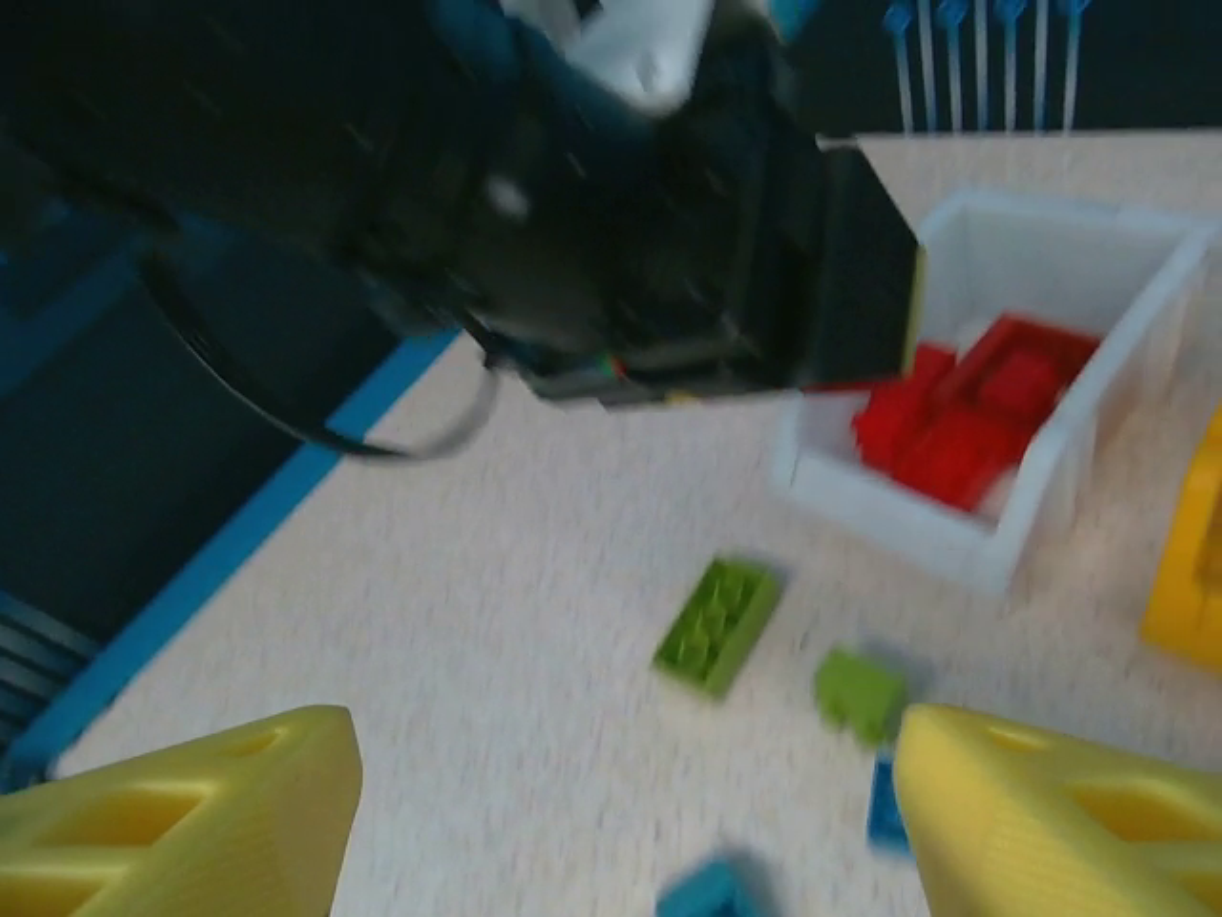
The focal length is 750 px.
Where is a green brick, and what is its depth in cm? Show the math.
Position in the image: (701, 654)
Endpoints: (685, 683), (754, 564)
Size in pixels = sqrt((754 - 685)**2 + (683 - 564)**2) = 138 px
Actual size ~ 6.5 cm
Depth = focal length * actual size / size in pixels = 750 * 6.5 / 138 = 35.3 cm
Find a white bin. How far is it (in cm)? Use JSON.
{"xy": [1117, 272], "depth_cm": 34.1}
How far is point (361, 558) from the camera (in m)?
0.500
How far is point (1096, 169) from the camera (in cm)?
46.5
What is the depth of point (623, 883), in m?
0.307
